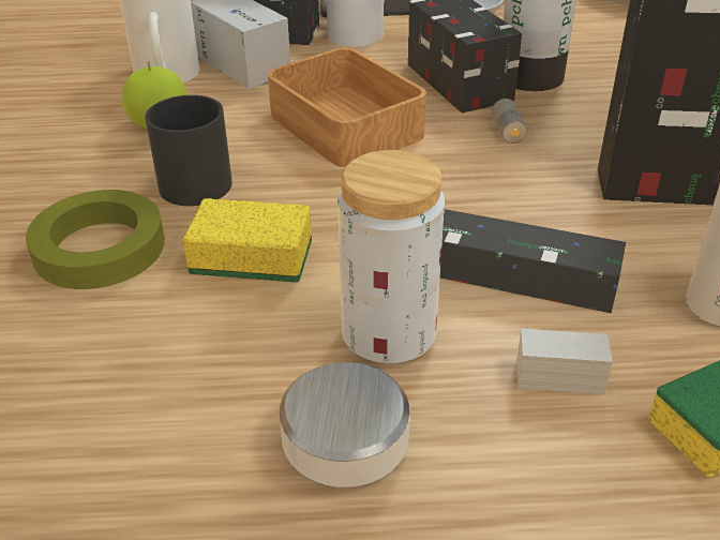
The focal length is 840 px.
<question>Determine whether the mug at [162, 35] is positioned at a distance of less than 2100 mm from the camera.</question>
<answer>yes</answer>
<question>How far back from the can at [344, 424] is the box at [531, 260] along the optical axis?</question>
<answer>roughly 127 mm</answer>
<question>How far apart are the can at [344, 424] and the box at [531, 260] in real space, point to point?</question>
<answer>roughly 219 mm</answer>
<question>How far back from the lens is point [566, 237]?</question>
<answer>roughly 679 mm</answer>
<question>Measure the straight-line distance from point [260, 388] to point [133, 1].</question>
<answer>roughly 534 mm</answer>
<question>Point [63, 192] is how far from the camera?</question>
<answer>roughly 810 mm</answer>
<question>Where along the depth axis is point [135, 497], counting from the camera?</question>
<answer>roughly 530 mm</answer>
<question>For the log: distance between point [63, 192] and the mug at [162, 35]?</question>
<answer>roughly 245 mm</answer>
